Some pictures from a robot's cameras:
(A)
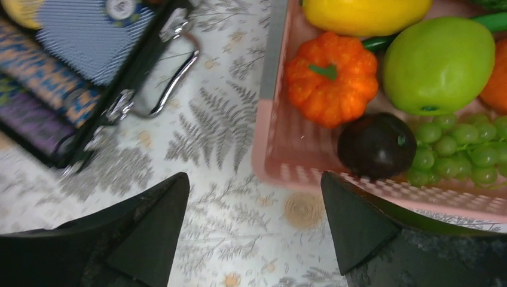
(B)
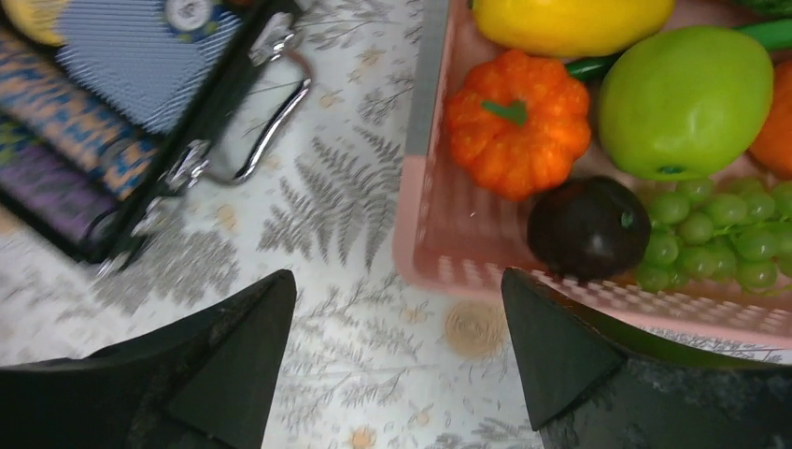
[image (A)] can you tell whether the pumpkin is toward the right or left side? right
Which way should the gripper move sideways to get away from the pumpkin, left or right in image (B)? left
